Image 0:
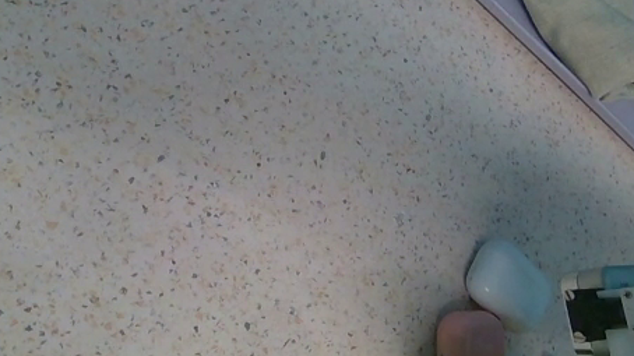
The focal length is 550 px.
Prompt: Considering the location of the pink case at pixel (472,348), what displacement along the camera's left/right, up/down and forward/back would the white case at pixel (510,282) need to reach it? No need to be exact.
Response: 30 mm left; 36 mm down; 16 mm back

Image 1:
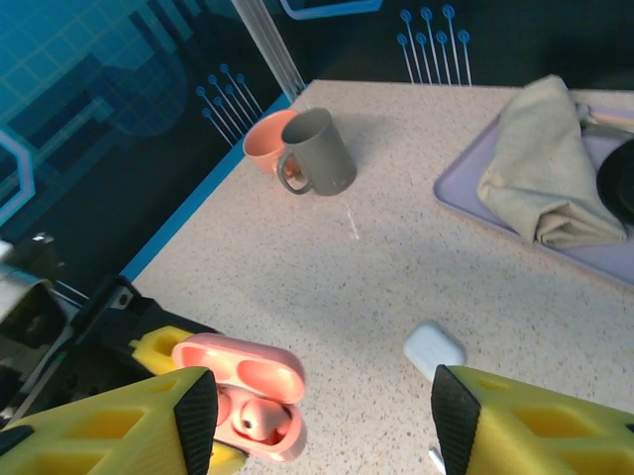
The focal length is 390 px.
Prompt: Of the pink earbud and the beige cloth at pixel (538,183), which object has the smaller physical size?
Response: the pink earbud

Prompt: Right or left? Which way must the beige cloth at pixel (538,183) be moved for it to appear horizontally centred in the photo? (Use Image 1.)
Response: left

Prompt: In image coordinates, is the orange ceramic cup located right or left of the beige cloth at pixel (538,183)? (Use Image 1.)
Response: left

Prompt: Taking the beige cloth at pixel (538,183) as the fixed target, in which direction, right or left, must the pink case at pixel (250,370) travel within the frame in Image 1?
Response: right

